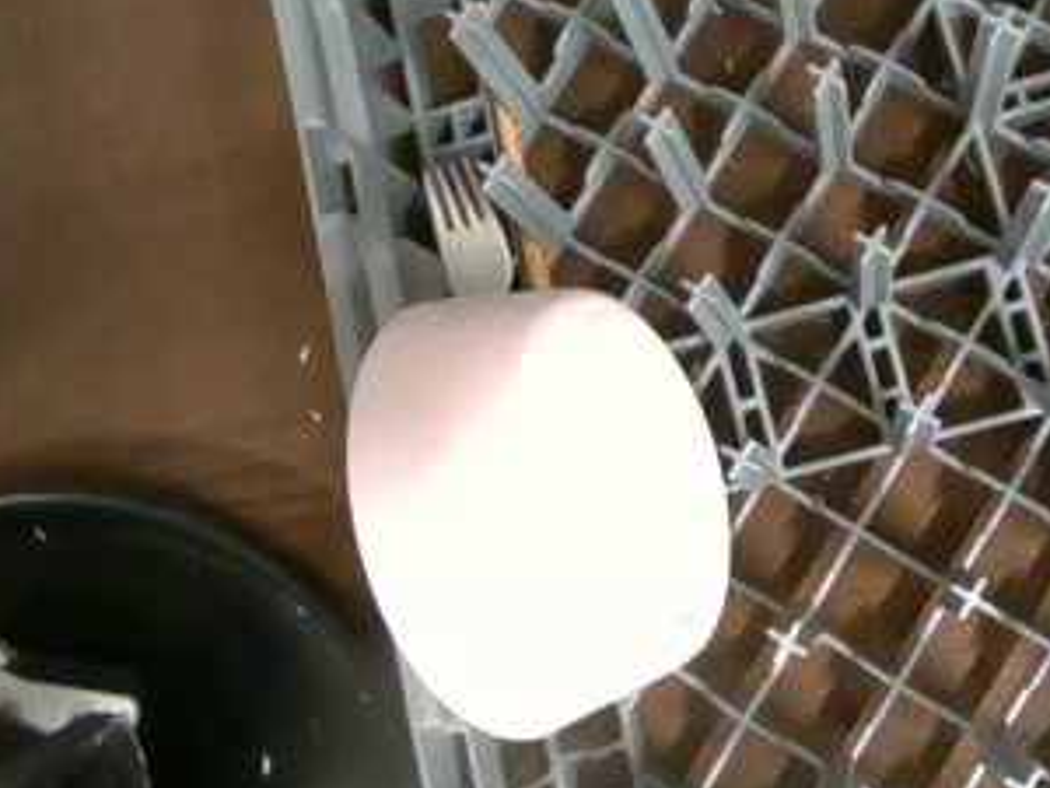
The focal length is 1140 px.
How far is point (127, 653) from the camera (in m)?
0.448
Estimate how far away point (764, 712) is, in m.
0.402
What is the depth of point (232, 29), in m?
0.488
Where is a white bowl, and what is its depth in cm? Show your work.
Location: (537, 502)
Endpoints: (470, 299), (603, 701)
Apparent size = sqrt((603 - 470)**2 + (701 - 299)**2) = 423 px
True size ~ 10.2 cm
Depth = focal length * true size / apparent size = 1140 * 10.2 / 423 = 27.5 cm
